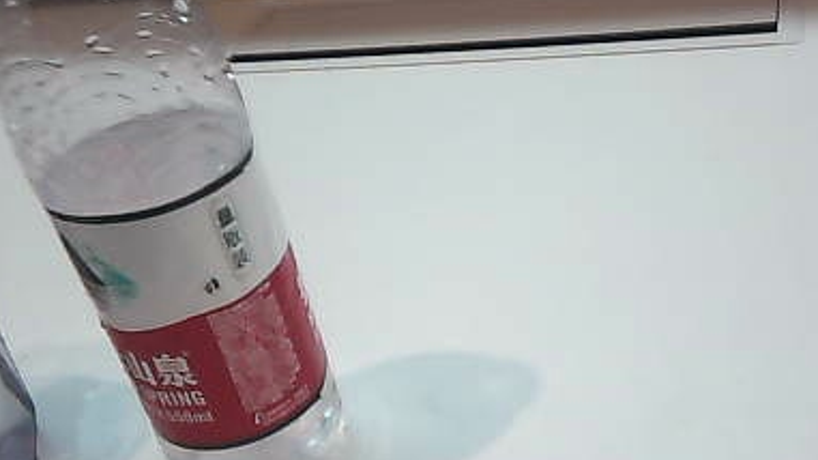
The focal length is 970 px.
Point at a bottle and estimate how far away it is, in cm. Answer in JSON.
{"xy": [125, 115], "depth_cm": 24.7}
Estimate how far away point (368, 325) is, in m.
0.421
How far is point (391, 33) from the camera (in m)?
0.690
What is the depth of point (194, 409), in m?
0.310
